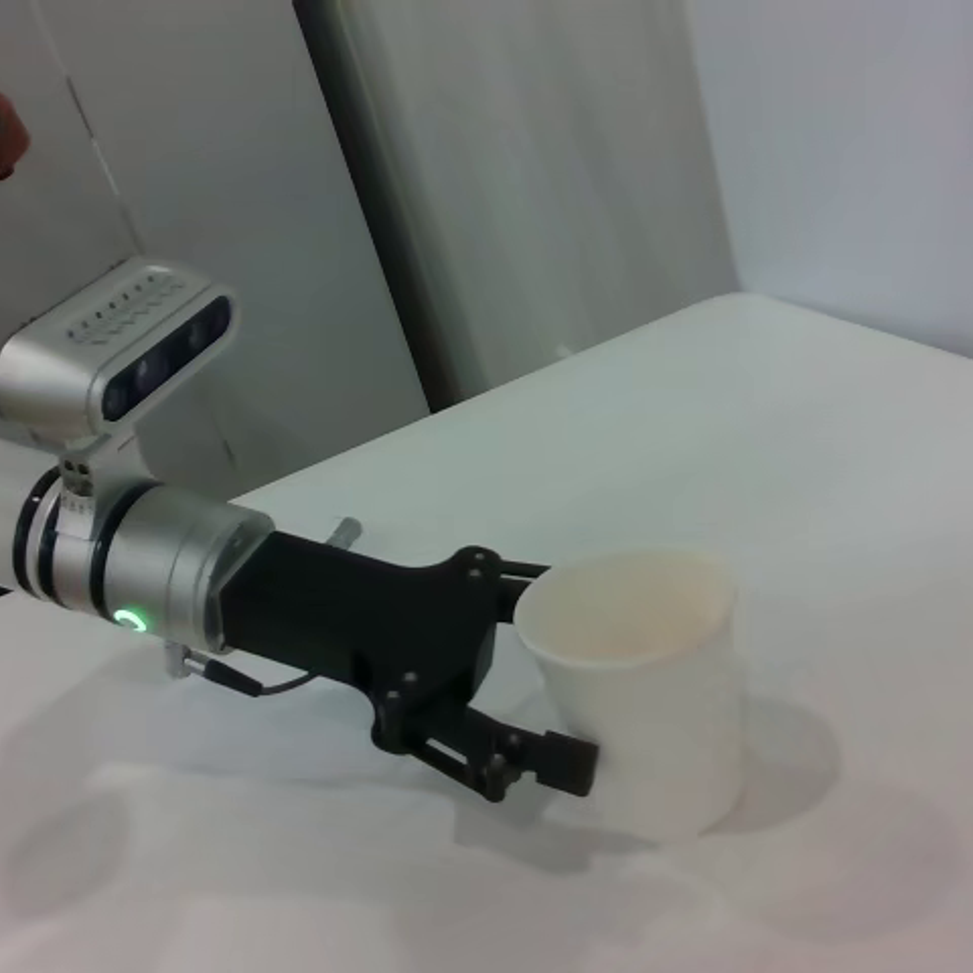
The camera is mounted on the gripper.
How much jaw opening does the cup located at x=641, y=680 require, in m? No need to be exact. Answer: 0.07 metres
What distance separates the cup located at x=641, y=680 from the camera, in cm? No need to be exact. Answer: 38 centimetres
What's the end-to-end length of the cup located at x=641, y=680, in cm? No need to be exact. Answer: 10 centimetres
